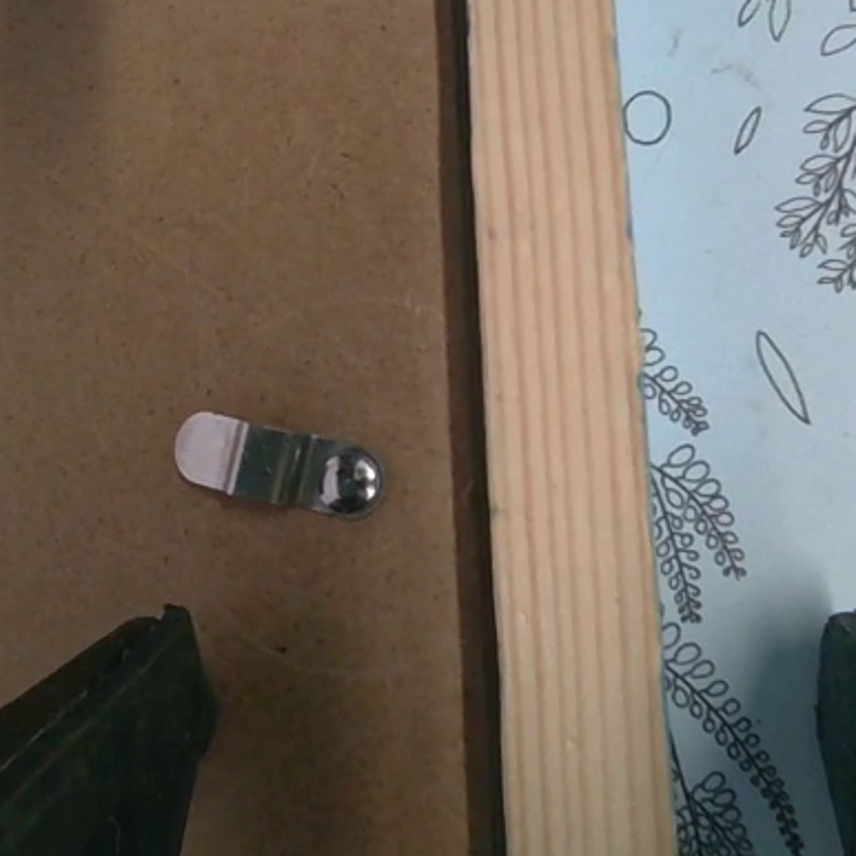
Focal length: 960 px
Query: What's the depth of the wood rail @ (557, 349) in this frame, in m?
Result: Approximately 0.093 m.
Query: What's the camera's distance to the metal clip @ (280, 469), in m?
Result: Roughly 0.097 m.
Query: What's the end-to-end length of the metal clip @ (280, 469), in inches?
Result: I'd put the metal clip @ (280, 469) at 0.9 in.
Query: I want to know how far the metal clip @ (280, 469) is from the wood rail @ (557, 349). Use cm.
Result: Estimated: 3.1 cm.
